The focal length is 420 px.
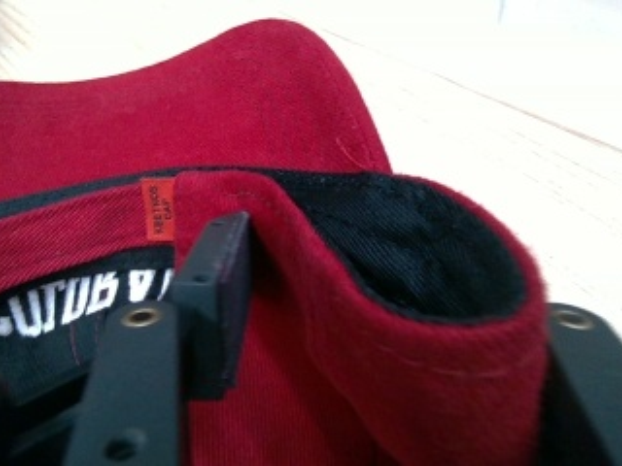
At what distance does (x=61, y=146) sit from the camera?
156 mm

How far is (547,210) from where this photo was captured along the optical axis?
131mm

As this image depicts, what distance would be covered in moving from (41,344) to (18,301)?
0.015m

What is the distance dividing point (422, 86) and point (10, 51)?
7.96 inches

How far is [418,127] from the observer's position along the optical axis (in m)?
0.152

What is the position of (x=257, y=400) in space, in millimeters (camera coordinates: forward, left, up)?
(92, 12, -37)

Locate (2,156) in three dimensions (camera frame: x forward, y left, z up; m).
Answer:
(0.150, 0.113, 0.028)

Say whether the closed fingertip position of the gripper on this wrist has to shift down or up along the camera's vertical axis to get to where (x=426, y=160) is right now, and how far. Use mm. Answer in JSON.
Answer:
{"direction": "up", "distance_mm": 31}

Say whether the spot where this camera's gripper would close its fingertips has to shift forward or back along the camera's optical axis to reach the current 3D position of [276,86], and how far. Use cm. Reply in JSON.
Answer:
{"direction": "forward", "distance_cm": 3.7}

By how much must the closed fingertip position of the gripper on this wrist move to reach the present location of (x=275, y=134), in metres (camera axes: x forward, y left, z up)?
(0.032, 0.017, 0.040)

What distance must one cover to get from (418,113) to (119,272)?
114 mm

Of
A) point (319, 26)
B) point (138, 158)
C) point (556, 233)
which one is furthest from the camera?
point (319, 26)

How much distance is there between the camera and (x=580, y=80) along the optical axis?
0.153 metres

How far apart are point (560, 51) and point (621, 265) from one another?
0.088 m

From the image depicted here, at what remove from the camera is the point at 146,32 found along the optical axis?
0.656 feet

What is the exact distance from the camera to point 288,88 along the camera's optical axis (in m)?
0.146

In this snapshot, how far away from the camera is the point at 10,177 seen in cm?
14.3

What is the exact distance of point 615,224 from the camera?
127 mm

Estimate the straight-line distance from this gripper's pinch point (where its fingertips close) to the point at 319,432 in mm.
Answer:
43

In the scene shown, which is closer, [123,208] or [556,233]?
[123,208]

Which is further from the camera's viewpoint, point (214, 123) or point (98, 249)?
point (214, 123)

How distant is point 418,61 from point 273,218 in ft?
0.366

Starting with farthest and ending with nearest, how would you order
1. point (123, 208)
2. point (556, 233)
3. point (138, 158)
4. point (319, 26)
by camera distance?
point (319, 26) > point (138, 158) > point (556, 233) > point (123, 208)

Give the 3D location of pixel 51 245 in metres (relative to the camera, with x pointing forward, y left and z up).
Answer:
(0.103, 0.065, -0.003)

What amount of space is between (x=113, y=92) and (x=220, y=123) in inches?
2.19

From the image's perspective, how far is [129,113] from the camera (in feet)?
0.543

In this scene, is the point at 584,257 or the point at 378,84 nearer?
the point at 584,257
